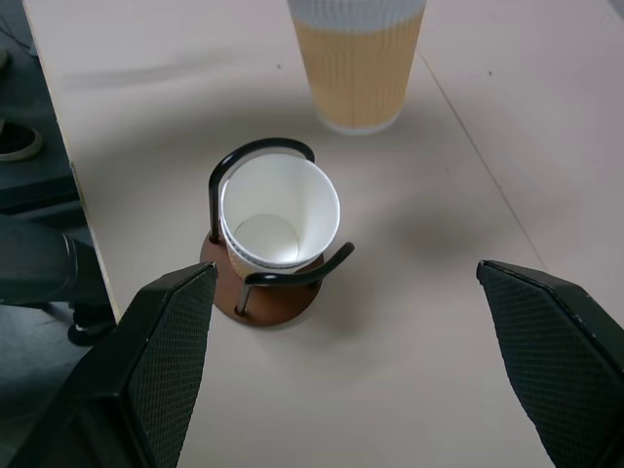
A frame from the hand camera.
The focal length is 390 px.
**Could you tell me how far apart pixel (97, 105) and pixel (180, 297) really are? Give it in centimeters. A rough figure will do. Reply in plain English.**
Looks like 35 cm.

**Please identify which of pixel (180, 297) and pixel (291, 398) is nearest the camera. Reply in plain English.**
Going with pixel (180, 297).

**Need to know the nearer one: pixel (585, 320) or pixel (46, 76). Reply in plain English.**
It looks like pixel (585, 320) is nearer.

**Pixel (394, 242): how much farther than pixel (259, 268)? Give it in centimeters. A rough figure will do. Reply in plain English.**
My estimate is 13 cm.

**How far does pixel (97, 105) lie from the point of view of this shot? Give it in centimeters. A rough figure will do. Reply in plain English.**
It's about 35 cm away.

